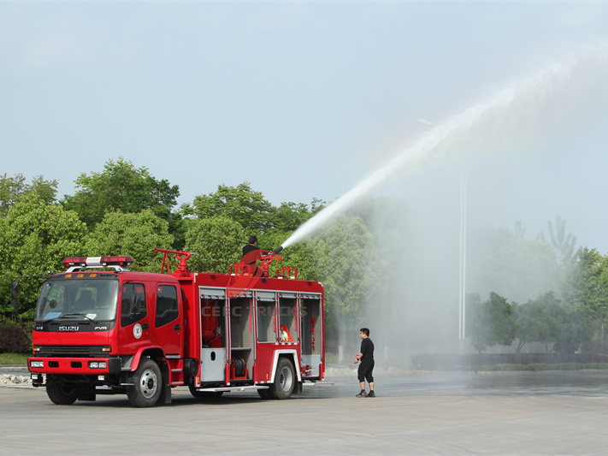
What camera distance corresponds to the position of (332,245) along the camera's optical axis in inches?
2542

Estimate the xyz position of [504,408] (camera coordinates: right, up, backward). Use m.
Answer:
(4.59, -4.12, -17.63)

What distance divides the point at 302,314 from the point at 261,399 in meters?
2.61

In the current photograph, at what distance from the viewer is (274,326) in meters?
20.1

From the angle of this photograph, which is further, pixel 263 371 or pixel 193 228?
pixel 193 228

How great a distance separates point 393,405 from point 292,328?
152 inches

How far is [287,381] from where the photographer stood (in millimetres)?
20623

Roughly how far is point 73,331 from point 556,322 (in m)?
47.5

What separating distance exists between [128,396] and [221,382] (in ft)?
8.59

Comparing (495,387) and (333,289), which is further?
(333,289)

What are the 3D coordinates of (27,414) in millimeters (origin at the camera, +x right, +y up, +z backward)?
(-5429, -3664, -15119)

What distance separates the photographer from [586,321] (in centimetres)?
6181

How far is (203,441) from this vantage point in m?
11.2

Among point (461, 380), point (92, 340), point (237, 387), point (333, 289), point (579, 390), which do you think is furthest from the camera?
point (333, 289)

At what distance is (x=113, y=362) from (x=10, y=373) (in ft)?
71.5

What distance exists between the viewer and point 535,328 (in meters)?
56.1

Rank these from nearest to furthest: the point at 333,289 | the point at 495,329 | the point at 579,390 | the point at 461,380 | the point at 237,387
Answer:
1. the point at 237,387
2. the point at 579,390
3. the point at 461,380
4. the point at 495,329
5. the point at 333,289

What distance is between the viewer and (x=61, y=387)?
58.0 feet

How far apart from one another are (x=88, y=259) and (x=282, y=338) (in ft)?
19.1

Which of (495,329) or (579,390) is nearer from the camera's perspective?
(579,390)

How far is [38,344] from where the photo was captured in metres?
16.4

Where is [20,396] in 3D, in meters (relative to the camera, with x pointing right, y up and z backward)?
(-7.64, -4.55, -20.77)

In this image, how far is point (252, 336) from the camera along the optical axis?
19.3 m
